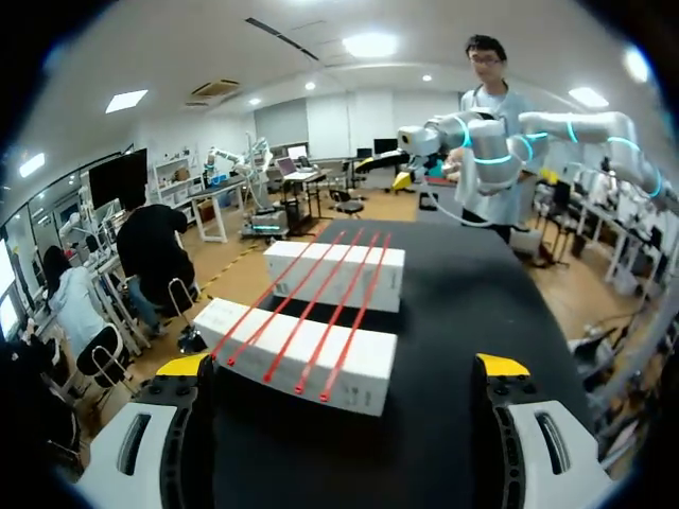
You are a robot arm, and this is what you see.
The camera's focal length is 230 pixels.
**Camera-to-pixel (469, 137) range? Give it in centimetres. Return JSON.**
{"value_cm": 44}

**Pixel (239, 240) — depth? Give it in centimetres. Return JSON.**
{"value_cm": 287}

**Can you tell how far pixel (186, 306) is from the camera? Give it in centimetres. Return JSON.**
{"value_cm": 111}

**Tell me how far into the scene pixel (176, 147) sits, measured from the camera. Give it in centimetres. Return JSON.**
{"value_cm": 314}

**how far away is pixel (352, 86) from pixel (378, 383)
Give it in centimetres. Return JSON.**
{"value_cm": 508}

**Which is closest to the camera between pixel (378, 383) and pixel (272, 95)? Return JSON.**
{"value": "pixel (378, 383)"}

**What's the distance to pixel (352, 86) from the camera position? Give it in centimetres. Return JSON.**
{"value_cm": 361}

